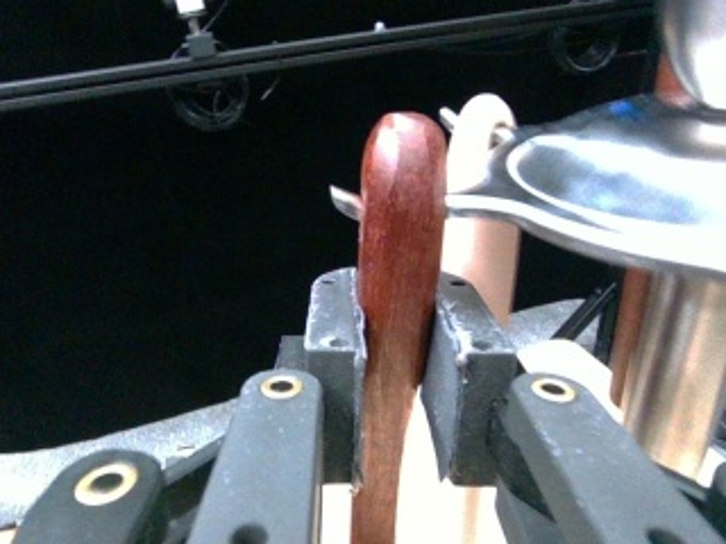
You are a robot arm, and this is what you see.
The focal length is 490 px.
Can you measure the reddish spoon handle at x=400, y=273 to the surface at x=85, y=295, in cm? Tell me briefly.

Approximately 111.0 cm.

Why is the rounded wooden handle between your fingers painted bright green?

It isn't green; the wooden handle between your fingers is reddish-brown.

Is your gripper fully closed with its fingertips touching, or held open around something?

Held partly open around something

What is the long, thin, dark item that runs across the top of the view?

A dark rail or bar

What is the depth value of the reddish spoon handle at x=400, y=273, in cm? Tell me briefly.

That's 8.6 cm.

